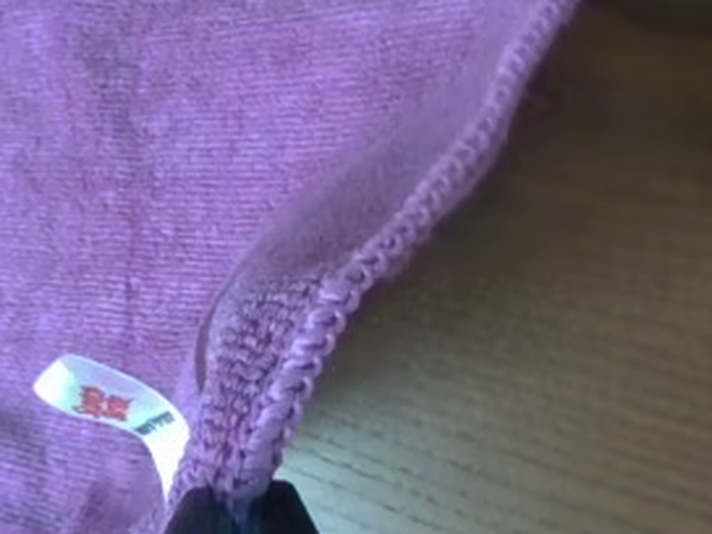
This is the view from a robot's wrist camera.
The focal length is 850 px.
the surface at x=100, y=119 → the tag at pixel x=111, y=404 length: 7.4 cm
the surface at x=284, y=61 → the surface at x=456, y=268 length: 6.4 cm
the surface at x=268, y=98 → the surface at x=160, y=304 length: 5.8 cm
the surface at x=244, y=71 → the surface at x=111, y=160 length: 4.2 cm
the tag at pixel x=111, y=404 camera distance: 21.4 cm
